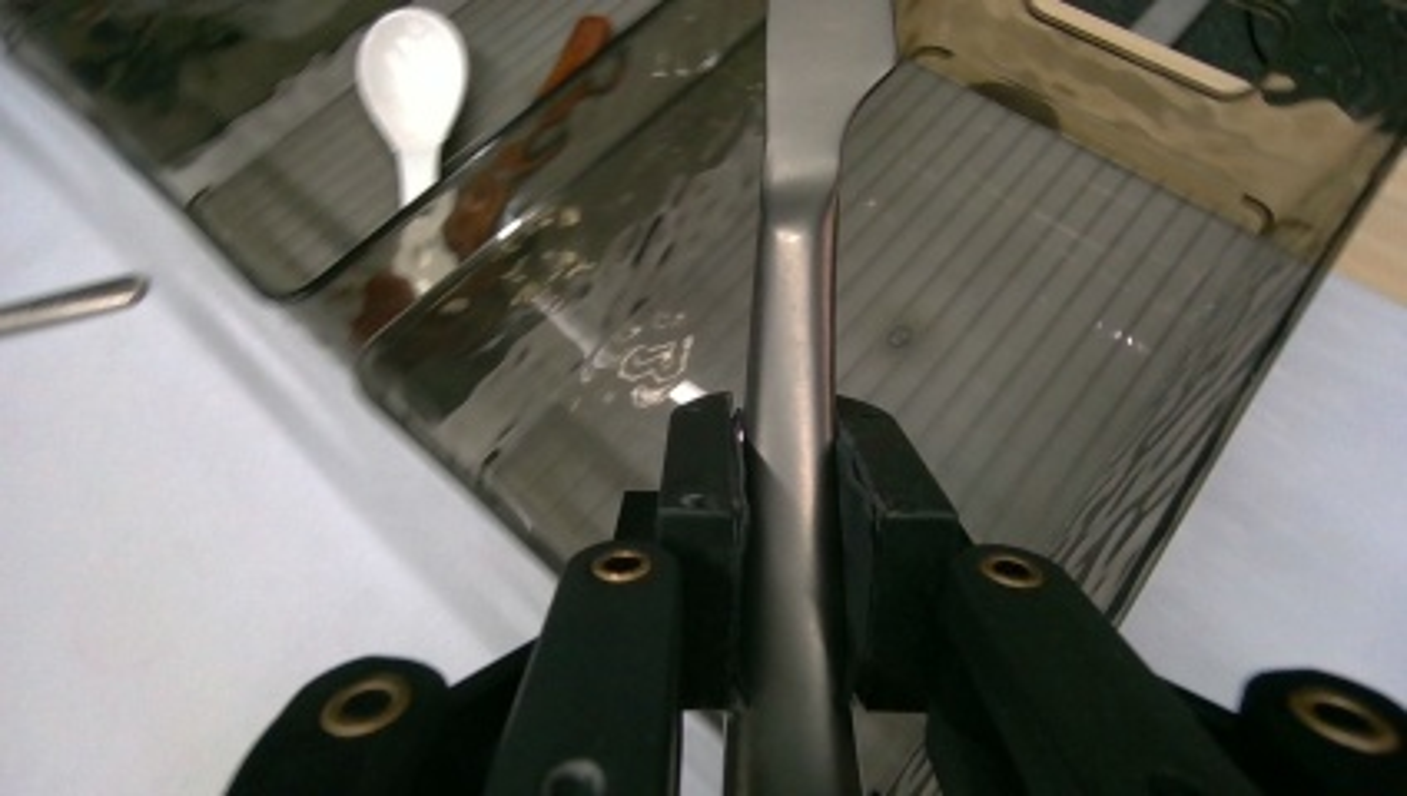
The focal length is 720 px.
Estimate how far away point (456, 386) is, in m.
0.237
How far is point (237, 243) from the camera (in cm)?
27.5
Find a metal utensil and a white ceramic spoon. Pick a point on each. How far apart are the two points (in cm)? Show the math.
Metal utensil: pixel (81, 303), depth ≈ 26.6 cm
White ceramic spoon: pixel (413, 54), depth ≈ 28.7 cm
Gap across the image ≈ 15.5 cm
Depth gap = 28.7 - 26.6 = 2.1 cm
Total distance = sqrt(gap across the image^2 + depth gap^2) = sqrt(15.5^2 + 2.1^2) = 15.6 cm
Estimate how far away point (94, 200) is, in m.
0.291
